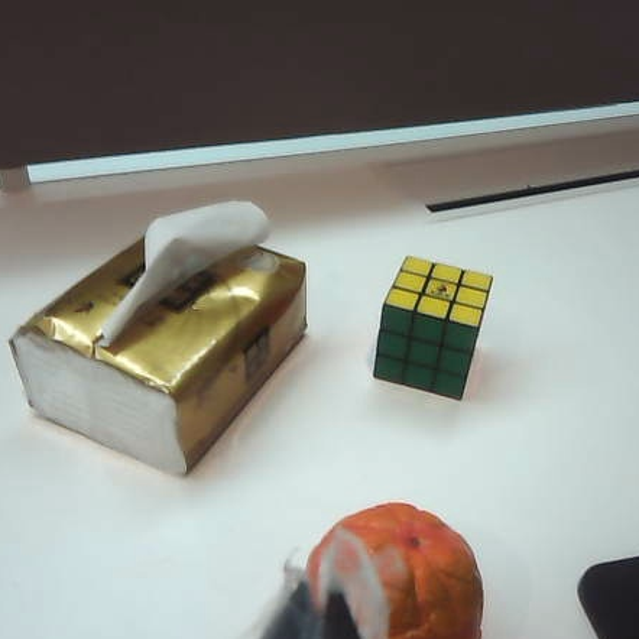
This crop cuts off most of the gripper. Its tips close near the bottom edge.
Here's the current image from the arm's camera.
forward gap from the gripper tips along the gripper's axis to the orange located at [409, 586]: 96 millimeters
the orange located at [409, 586] left/right of gripper: Right
